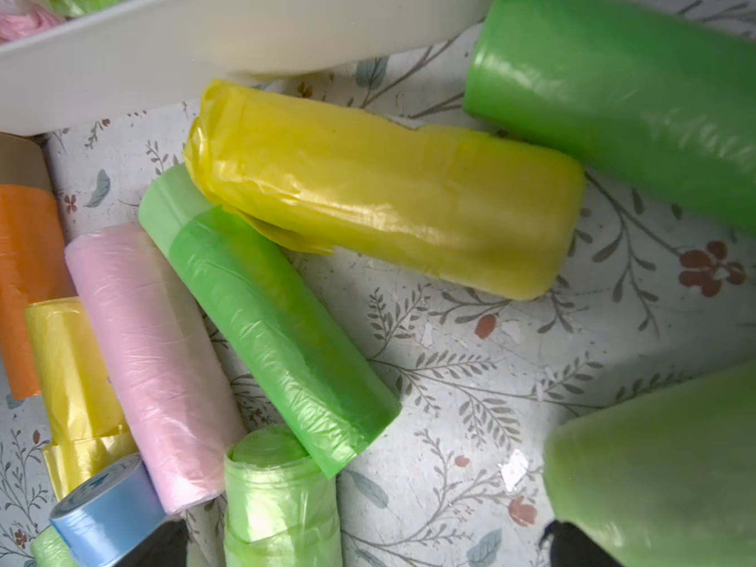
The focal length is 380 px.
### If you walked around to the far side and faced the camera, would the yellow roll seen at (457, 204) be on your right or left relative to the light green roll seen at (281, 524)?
Left

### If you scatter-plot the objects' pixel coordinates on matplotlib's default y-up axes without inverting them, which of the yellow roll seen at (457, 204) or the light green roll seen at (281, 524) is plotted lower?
The yellow roll

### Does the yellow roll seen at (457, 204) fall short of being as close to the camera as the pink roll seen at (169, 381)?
No

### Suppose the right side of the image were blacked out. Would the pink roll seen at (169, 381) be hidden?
No

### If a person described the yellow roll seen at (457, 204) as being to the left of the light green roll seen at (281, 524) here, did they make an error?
Yes

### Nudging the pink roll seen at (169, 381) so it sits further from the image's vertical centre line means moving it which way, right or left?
Left

